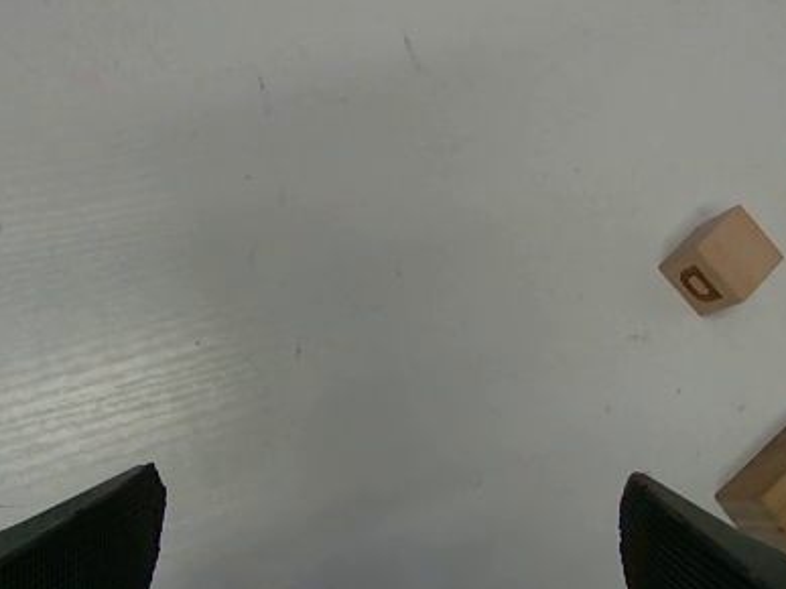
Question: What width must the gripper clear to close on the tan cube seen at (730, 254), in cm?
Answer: 4

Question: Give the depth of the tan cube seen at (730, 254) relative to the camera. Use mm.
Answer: 320

